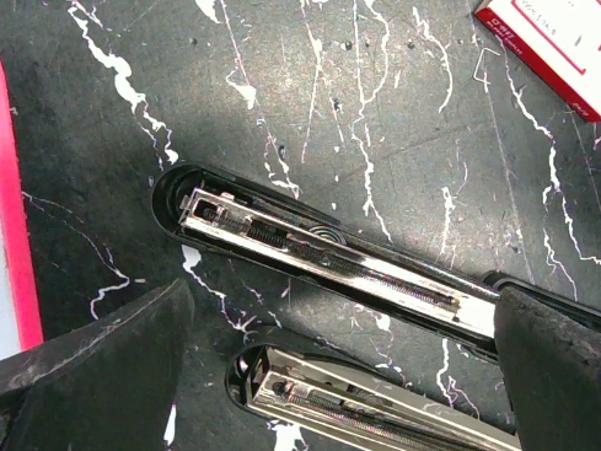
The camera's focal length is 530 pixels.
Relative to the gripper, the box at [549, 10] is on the right.
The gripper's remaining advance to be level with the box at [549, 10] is 4.4 inches.
